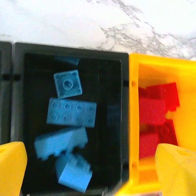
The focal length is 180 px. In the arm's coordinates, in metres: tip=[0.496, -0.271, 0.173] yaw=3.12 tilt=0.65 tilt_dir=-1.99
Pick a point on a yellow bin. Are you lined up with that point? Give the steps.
Yellow bin: pixel (171, 65)
Where the gripper would land if lowered straight down: (58, 126)
Gap right in the picture ≈ 0.123 m
Gap up in the picture ≈ 0.078 m
Picture right, in the arm's axes = (cos(yaw), sin(yaw)) = (cos(3.12), sin(3.12)) = (-1.000, 0.022)
Picture up, in the arm's axes = (-sin(yaw), cos(yaw)) = (-0.022, -1.000)
Move = gap right · picture right + gap up · picture up = 0.123 · (-1.000, 0.022) + 0.078 · (-0.022, -1.000) = (-0.125, -0.075) m
New position = tip + move = (0.496, -0.271) + (-0.125, -0.075) = (0.371, -0.346) m
Distance to move = √((-0.125)² + (-0.075)²) = 0.146 m
Lined up (within 0.02 m)? 0.146 ≥ 0.02, so no
